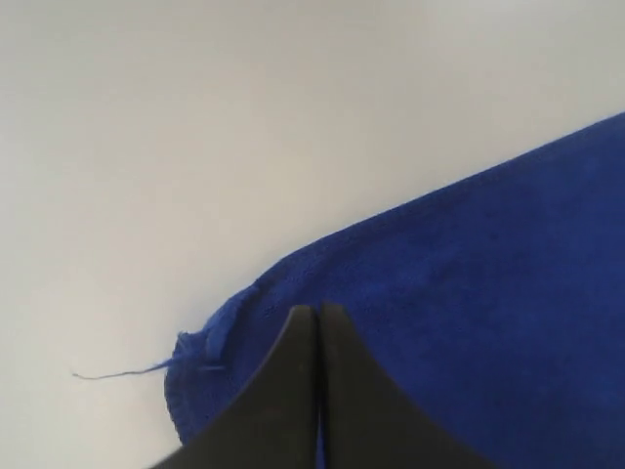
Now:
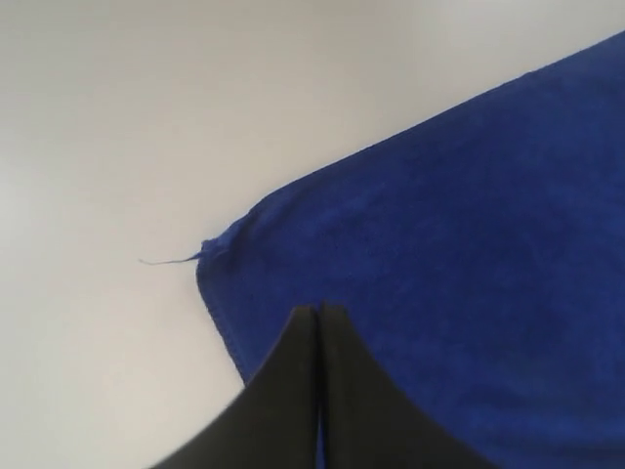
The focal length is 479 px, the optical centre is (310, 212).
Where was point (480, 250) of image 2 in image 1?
[618, 339]
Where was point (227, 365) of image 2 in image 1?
out of view
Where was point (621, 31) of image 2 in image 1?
out of view
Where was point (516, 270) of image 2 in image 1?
out of view
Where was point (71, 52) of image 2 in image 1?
out of view
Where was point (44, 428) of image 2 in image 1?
out of view
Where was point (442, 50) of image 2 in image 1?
[569, 41]
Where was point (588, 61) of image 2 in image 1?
out of view
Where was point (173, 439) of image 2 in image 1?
out of view
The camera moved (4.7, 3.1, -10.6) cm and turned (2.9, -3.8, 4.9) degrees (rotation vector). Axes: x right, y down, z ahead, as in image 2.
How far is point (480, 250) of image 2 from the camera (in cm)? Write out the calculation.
In image 1: (618, 339)
Lens distortion: small
Without the rotation = (618, 339) rotated by (-2.9, 3.8, -4.9) degrees = (681, 342)
Parallax in x = 681 − 480 = 201 px
Pixels from centre = 681 − 310 = 371 px
Depth = (focal length × move right − pixels from centre × move ahead) ÷ parallax = (479 × 4.7 − 371 × (-10.6)) ÷ 201 = (2251.3 − (-3932.6)) ÷ 201 = 6183.9 ÷ 201 = 30.8 cm
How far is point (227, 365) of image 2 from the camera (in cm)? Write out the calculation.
In image 1: out of view, so can't triangulate
Estimated depth ≈ 29.2 cm
